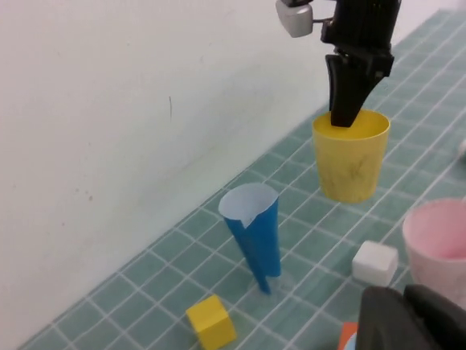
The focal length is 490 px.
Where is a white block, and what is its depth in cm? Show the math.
Location: (375, 261)
Edges: (355, 256), (396, 270)
Size in pixels = √((396 - 355)² + (270 - 256)²) = 43 px
Real size ≈ 4.4 cm
Distance from the camera = focal length · real size / size in pixels = 490 · 4.4 / 43 = 50.1 cm
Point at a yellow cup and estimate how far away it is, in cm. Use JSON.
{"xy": [349, 152], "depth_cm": 57.0}
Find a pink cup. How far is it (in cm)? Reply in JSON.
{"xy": [435, 225], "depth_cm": 49.4}
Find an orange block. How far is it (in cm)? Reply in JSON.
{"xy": [347, 327], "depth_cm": 44.1}
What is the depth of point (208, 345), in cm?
51.3
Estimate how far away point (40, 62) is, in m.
0.519
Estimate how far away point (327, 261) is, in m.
0.576
